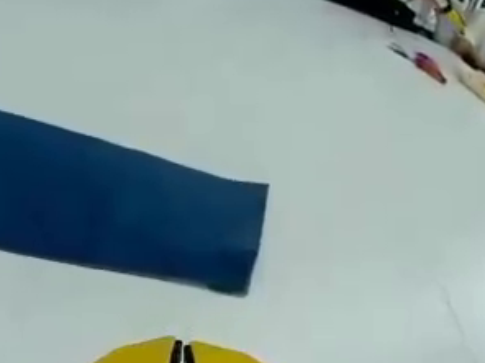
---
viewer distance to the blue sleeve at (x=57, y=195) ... 18.5 centimeters
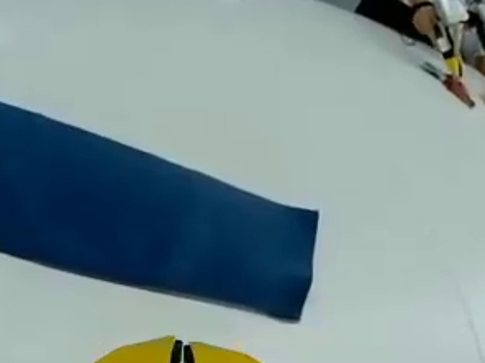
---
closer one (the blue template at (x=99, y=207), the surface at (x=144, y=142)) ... the blue template at (x=99, y=207)
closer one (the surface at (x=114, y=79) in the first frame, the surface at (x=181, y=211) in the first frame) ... the surface at (x=181, y=211) in the first frame
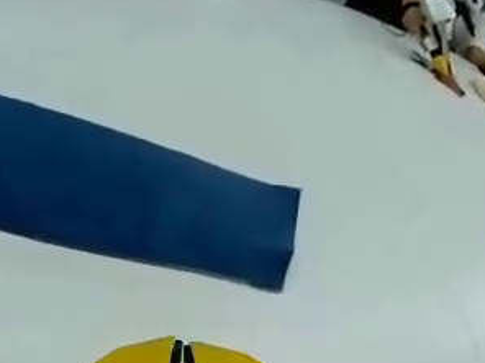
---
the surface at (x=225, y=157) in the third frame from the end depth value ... 25.9 centimeters
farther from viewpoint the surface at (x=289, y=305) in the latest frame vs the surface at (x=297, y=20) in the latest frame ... the surface at (x=297, y=20) in the latest frame
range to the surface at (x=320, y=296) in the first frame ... 19.3 centimeters
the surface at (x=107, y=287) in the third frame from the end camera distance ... 15.9 centimeters
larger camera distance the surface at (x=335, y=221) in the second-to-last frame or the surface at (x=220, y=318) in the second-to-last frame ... the surface at (x=335, y=221) in the second-to-last frame
